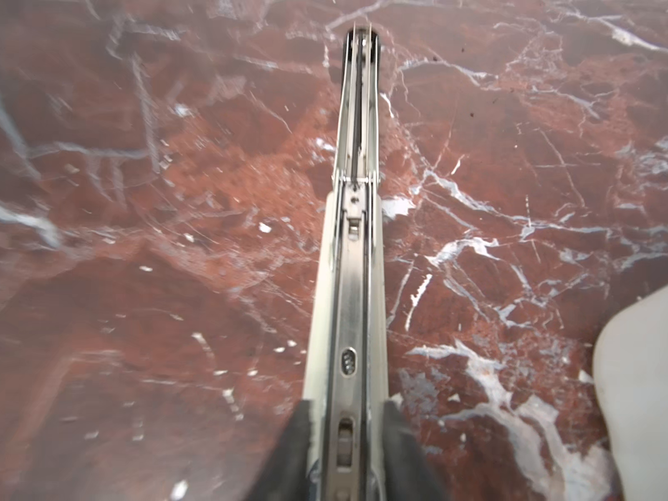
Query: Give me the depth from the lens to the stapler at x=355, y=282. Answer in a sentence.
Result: The stapler at x=355, y=282 has a depth from the camera of 4.7 in.
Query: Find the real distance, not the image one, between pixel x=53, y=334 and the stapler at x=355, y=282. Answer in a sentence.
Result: The straight-line distance between pixel x=53, y=334 and the stapler at x=355, y=282 is 5.8 in.
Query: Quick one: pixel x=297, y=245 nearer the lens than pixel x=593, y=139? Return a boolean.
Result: True
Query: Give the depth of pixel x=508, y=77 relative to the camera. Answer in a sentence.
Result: The camera is separated from pixel x=508, y=77 by 9.0 in.
